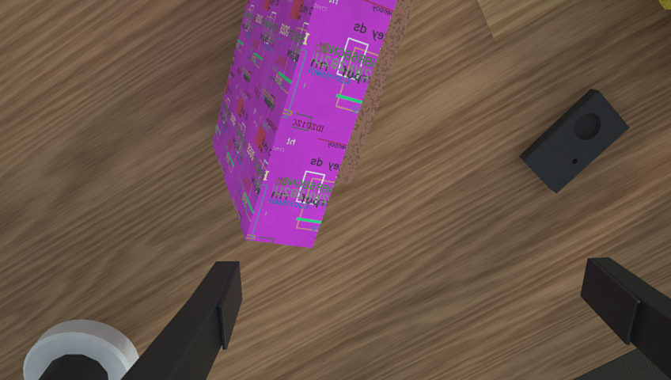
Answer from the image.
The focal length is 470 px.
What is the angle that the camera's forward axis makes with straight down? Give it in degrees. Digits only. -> 20
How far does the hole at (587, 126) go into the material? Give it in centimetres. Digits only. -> 0.7
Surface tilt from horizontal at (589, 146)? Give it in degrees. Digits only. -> 0
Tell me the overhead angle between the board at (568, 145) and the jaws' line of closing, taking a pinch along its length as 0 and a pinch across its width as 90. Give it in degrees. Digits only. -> 47
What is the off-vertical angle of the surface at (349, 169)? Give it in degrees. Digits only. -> 90
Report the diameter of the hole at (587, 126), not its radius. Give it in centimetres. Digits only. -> 2.1
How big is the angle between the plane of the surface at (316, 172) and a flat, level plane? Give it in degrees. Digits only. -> 17
